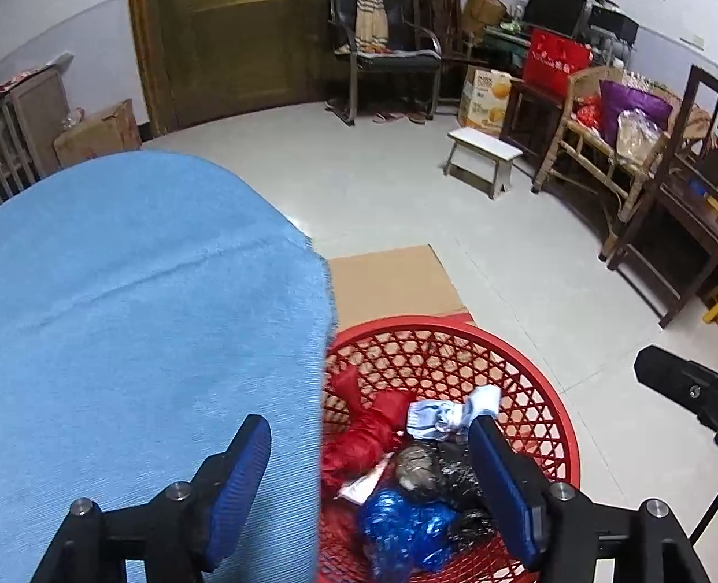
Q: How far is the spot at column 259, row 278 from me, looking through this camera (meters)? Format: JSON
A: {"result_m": 0.26}
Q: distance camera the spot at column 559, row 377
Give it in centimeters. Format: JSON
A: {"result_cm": 90}
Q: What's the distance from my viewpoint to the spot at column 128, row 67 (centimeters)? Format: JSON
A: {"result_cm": 160}
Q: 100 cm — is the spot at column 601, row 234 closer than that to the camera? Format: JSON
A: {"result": false}
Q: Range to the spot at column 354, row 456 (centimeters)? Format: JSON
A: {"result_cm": 26}
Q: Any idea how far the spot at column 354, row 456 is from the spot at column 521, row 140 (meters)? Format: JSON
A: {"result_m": 1.94}
